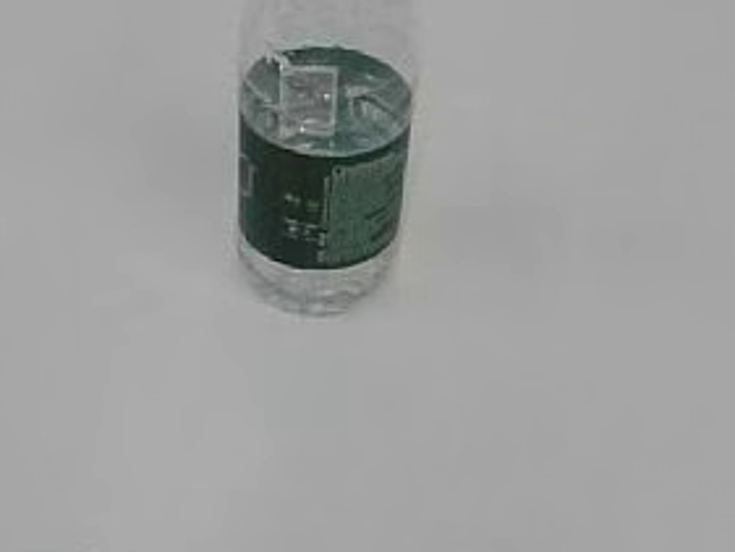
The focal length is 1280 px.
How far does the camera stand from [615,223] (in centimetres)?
52.6

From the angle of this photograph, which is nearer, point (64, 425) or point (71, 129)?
point (64, 425)

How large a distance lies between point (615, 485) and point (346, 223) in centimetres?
13.0

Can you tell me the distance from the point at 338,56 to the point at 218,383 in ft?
0.407

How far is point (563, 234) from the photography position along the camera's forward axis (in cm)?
51.8

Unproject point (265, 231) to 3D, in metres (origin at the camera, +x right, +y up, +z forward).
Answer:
(-0.036, 0.015, 0.454)

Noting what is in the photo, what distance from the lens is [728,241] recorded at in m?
0.525

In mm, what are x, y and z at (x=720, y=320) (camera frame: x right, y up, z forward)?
(138, -17, 494)

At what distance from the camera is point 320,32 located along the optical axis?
400mm

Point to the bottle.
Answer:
(328, 85)

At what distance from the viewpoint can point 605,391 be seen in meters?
0.465

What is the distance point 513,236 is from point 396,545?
0.505 feet

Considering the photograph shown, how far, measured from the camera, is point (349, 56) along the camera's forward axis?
40.4cm

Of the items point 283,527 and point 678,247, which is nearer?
point 283,527

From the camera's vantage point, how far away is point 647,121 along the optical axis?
0.571 m

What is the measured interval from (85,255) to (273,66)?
0.122 meters

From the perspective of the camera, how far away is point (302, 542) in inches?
16.18
